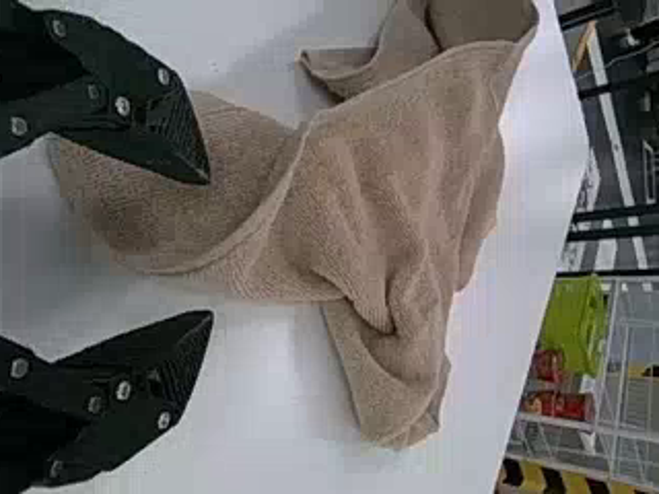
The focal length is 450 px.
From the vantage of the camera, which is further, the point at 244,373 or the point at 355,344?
the point at 355,344

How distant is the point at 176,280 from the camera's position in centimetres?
22.0

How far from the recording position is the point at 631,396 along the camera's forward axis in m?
1.984

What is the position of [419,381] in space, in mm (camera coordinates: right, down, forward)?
(59, 88, 289)

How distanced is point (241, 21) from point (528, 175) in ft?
1.448

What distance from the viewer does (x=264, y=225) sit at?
21.6cm

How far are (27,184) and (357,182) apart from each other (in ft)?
0.552

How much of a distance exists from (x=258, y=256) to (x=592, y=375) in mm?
1745

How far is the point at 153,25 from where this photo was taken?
22.0cm

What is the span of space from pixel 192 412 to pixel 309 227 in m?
0.112

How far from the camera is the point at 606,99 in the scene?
192.27 inches

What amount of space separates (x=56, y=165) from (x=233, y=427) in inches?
5.79

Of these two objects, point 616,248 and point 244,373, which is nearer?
point 244,373

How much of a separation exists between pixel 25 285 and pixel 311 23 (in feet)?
0.741

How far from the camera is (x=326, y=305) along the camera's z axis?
0.284 meters

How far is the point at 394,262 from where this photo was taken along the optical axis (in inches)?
11.69

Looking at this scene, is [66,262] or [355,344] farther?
[355,344]

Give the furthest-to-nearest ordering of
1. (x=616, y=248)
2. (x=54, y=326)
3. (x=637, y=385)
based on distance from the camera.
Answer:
1. (x=616, y=248)
2. (x=637, y=385)
3. (x=54, y=326)

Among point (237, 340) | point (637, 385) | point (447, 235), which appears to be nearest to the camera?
point (237, 340)

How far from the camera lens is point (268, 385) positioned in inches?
9.99

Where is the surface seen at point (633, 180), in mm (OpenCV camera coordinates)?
(4203, -929, 5781)

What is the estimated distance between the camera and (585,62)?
420.5 cm

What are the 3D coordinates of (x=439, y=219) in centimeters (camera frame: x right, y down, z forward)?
(8.9, -2.2, 35.5)
